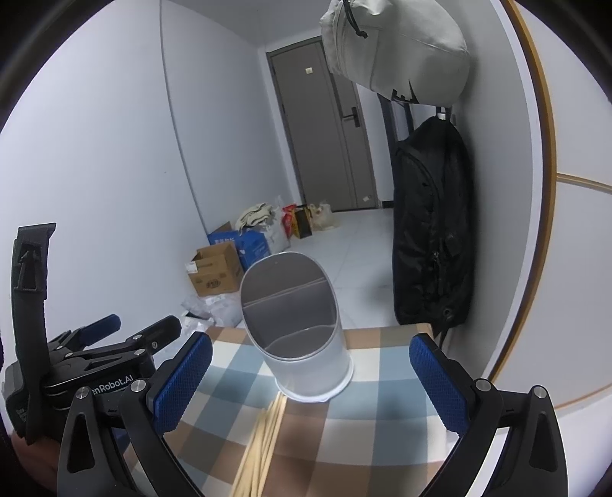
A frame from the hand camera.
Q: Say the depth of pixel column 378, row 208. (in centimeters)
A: about 238.9cm
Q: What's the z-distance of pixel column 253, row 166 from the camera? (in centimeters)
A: about 186.2cm
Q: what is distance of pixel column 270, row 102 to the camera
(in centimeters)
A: about 206.5cm
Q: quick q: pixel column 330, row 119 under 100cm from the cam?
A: nope
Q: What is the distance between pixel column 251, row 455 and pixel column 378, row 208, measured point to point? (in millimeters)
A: about 2459mm
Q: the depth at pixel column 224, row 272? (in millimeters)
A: about 1136mm
